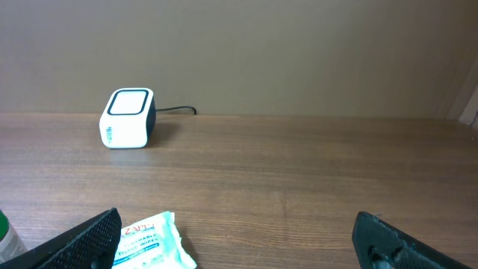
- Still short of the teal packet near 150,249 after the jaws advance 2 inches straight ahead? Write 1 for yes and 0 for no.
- 1
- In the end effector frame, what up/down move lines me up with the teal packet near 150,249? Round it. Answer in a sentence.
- Jog 5 inches down.
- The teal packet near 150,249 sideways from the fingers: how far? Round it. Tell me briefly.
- From here, 3 inches to the left.
